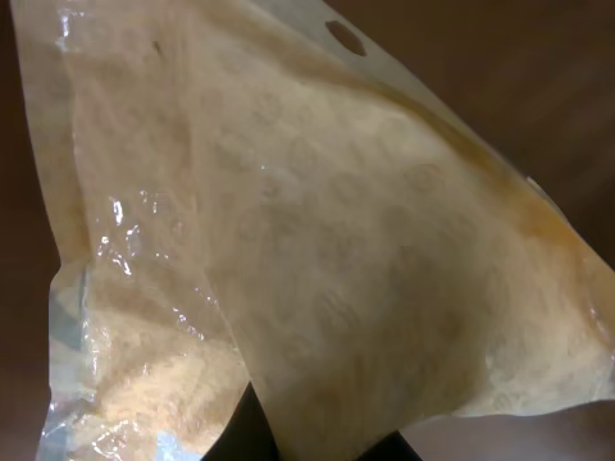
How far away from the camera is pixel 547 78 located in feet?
0.81

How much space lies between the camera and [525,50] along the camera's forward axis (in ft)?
0.80

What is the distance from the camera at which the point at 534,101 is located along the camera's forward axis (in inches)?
9.89

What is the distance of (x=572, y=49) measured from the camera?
0.794 ft
